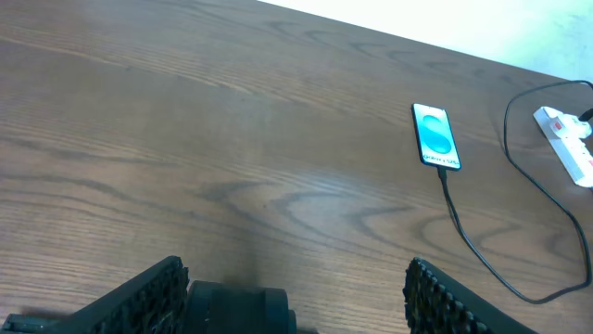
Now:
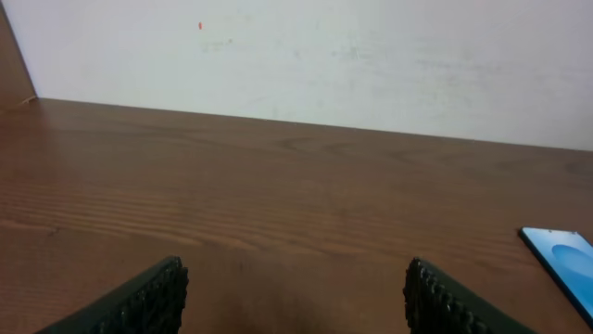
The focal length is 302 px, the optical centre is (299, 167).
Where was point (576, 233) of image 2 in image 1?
[443, 110]
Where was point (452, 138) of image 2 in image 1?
[404, 37]
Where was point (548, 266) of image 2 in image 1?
[415, 124]
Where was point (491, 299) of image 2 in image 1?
[375, 134]
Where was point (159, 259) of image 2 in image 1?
[195, 91]
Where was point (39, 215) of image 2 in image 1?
[114, 57]
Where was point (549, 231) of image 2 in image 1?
[429, 107]
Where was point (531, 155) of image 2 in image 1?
[456, 59]
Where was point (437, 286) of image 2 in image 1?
on the gripper
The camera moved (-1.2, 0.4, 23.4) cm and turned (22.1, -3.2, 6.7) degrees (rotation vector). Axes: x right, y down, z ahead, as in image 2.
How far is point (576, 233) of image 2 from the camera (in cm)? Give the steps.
Match in image 1: (443, 110)
Lens distortion: small
Without the rotation = (443, 110) rotated by (-22.1, 3.2, -6.7) degrees = (462, 210)
Disparity in x = 462 − 576 = -114 px
Pixels from centre = 462 − 299 = 163 px
Depth = (focal length × move right − pixels from centre × move ahead) / disparity = (302 × (-1.2) − 163 × 23.4) / (-114) = (-362.4 − 3814.2) / (-114) = -4176.6 / (-114) = 36.6 cm
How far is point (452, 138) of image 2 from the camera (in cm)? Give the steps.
Match in image 1: (404, 37)
Lens distortion: small
Without the rotation = (404, 37) rotated by (-22.1, 3.2, -6.7) degrees = (405, 148)
Disparity in x = 405 − 452 = -47 px
Pixels from centre = 405 − 299 = 106 px
Depth = (focal length × move right − pixels from centre × move ahead) / disparity = (302 × (-1.2) − 106 × 23.4) / (-47) = (-362.4 − 2480.4) / (-47) = -2842.8 / (-47) = 60.5 cm
